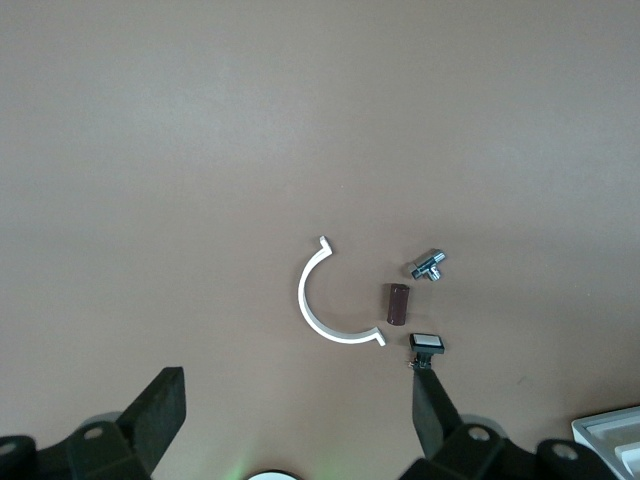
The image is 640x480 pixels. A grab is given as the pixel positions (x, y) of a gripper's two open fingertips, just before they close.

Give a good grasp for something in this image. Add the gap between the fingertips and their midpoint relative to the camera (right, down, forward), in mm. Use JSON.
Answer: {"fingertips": [[381, 300], [411, 304]], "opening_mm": 48, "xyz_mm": [118, 94, 622]}

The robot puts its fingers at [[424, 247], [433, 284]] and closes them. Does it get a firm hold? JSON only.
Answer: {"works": true}

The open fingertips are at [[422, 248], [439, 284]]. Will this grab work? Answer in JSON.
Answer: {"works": true}

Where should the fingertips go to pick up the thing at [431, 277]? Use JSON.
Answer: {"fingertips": [[420, 252], [438, 282]]}

